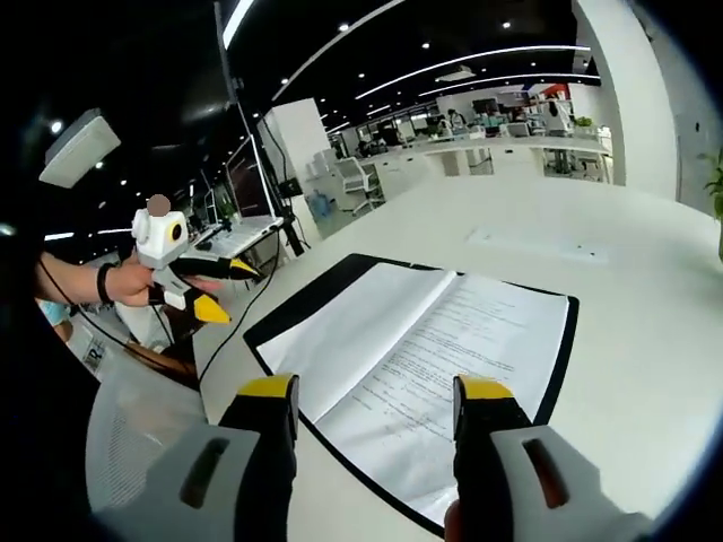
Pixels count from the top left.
- distance from the folder @ (429, 351) to the spot at (179, 303): 30.5 cm
- nearer item, the spot at (308, 417) vs the spot at (462, 163): the spot at (308, 417)
- depth gap the spot at (372, 199) vs the folder @ (429, 351): 316.1 cm
